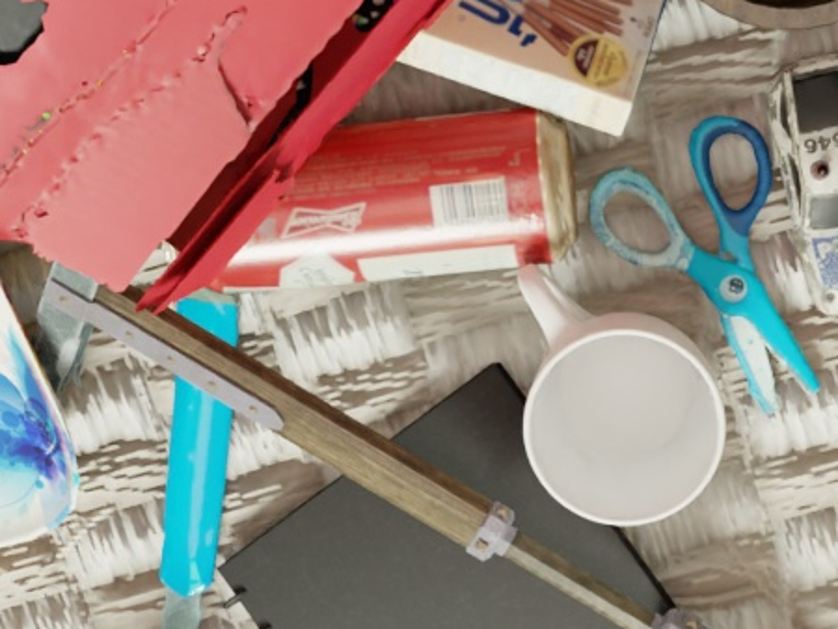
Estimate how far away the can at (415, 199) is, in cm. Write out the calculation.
Edges: (217, 276), (574, 241)
True span ~ 15.1 cm
Span in the image = sqrt((574 - 217)**2 + (276 - 241)**2) = 359 px
Focal length ~ 1710 px
Depth = focal length * true span / span in the image = 1710 * 15.1 / 359 = 71.9 cm
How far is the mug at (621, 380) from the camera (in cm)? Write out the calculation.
Edges: (521, 267), (685, 508)
True span ~ 12.3 cm
Span in the image = sqrt((685 - 521)**2 + (508 - 267)**2) = 292 px
Depth = focal length * true span / span in the image = 1710 * 12.3 / 292 = 72.0 cm
